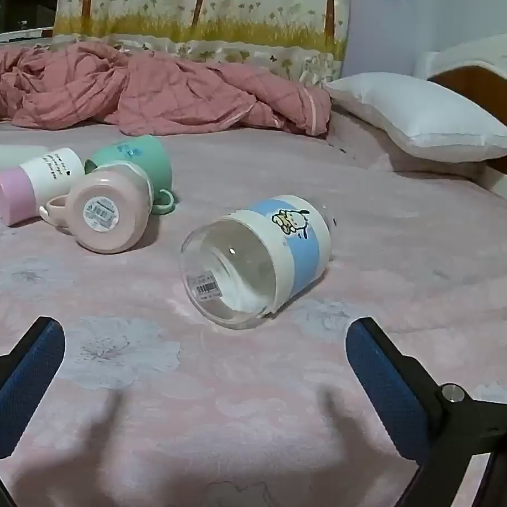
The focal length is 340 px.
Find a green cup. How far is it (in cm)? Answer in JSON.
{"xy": [145, 150], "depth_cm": 40.7}
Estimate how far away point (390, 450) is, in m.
0.12
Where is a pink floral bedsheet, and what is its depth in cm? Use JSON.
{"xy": [179, 440], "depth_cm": 13.2}
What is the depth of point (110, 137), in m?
0.83
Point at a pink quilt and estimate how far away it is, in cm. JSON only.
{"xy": [145, 93], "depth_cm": 100.1}
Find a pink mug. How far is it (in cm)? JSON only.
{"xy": [105, 210], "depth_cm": 30.3}
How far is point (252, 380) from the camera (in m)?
0.17
